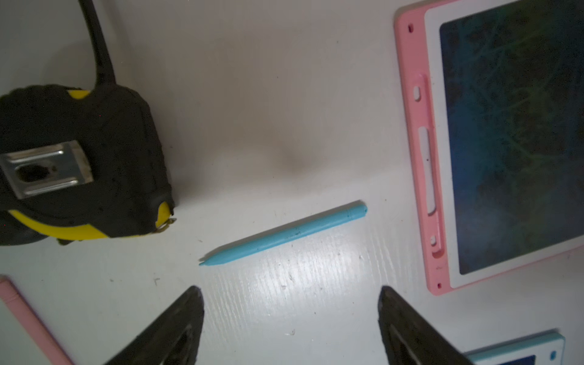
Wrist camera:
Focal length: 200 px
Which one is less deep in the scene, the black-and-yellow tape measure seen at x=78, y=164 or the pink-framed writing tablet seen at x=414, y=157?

The black-and-yellow tape measure is closer.

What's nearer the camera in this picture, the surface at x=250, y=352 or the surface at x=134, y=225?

The nearer one is the surface at x=134, y=225.

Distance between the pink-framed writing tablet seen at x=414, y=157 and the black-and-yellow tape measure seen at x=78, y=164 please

It's about 188 mm.

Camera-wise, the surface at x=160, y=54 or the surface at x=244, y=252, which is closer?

It looks like the surface at x=160, y=54 is nearer.

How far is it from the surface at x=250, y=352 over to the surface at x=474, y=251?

My estimate is 190 mm.

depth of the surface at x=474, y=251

I'd estimate 158 mm.

